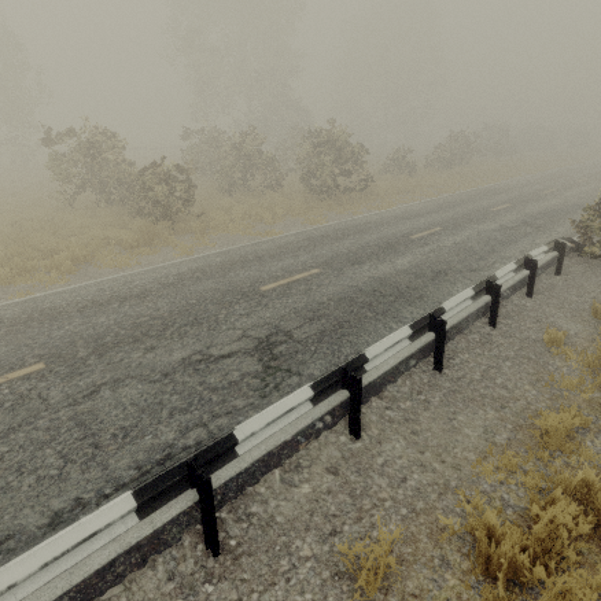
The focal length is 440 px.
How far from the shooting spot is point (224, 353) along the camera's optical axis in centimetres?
697

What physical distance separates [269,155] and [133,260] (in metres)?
11.2

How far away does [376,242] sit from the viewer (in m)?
12.7

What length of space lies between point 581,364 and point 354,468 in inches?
166

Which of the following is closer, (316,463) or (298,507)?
(298,507)

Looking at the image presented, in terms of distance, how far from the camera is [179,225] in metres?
15.4

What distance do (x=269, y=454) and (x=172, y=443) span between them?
1119 millimetres

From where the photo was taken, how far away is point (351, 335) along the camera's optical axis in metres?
7.46

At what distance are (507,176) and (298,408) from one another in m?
29.2

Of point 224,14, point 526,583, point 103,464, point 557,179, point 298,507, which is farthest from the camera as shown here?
point 224,14

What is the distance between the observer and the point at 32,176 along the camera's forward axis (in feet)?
96.6

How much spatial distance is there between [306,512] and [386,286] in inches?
229

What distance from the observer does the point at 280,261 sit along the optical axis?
11.3 meters

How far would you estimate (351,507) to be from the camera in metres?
4.51

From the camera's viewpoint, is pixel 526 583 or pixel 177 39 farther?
pixel 177 39

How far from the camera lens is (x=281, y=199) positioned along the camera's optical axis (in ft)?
60.5

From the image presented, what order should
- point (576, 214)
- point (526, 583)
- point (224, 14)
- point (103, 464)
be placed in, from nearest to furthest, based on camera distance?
point (526, 583), point (103, 464), point (576, 214), point (224, 14)

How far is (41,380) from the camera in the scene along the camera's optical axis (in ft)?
21.1

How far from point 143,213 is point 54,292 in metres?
7.09

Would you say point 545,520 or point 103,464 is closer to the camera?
point 545,520

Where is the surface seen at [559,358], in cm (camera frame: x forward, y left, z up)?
(691, -422, -94)

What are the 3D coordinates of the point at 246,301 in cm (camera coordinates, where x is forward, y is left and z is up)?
(883, 104, 1)
